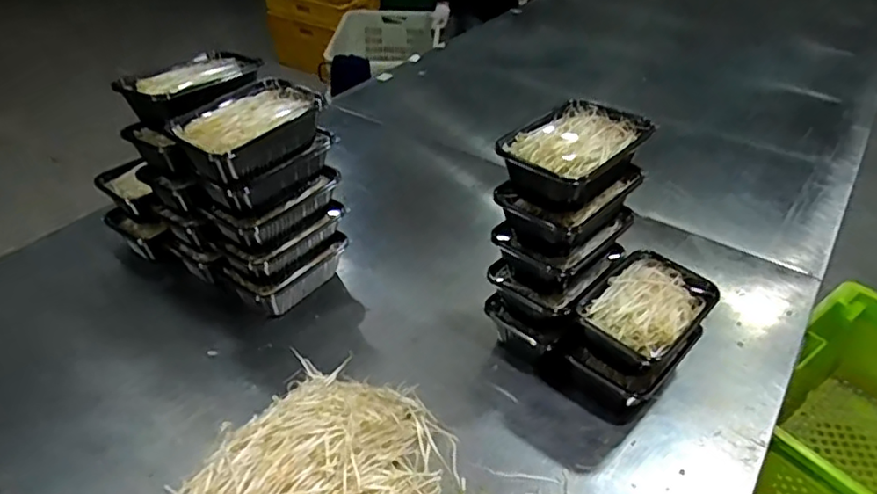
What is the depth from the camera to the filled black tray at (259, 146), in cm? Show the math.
Opposite edges: (189, 158), (322, 96)
True size across the line of sight ≈ 18.8 cm
Apparent size = sqrt((322 - 189)^2 + (158 - 96)^2) = 147 px
Focal length ≈ 620 px
Distance from the camera = focal length * true size / apparent size = 620 * 18.8 / 147 = 79.3 cm
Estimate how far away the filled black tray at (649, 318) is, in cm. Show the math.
Opposite edges: (680, 265), (605, 356)
True size across the line of sight ≈ 15.1 cm
Apparent size = sqrt((680 - 605)^2 + (356 - 265)^2) = 118 px
Distance from the camera = focal length * true size / apparent size = 620 * 15.1 / 118 = 79.3 cm
